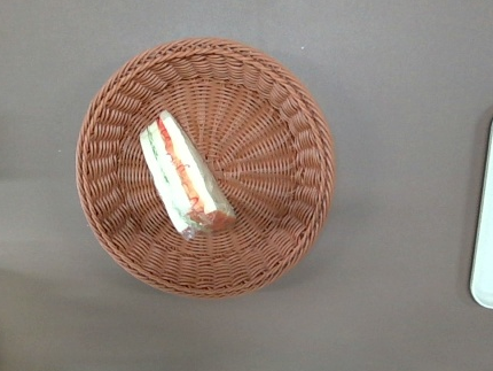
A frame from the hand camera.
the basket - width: 29 centimetres.
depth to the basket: 53 centimetres.
